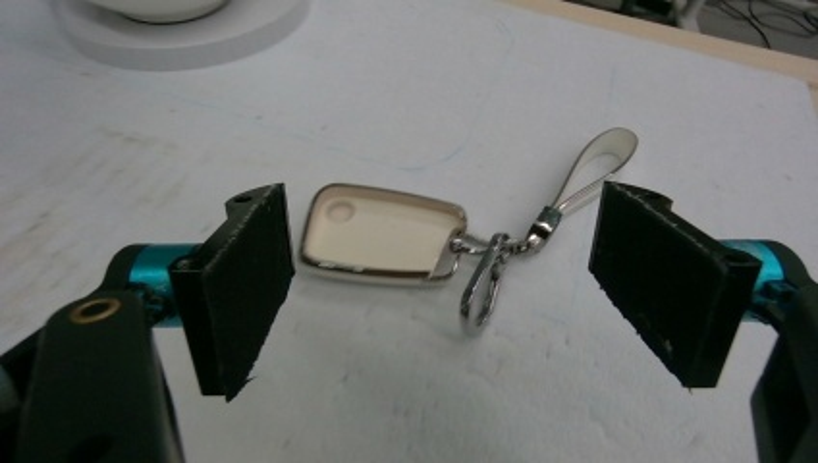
Give a pixel on a carabiner, and its distance along the optical axis in cm. Answer: (483, 280), 16.4 cm
Give the pixel coordinates of the cream key fob. Answer: (381, 236)
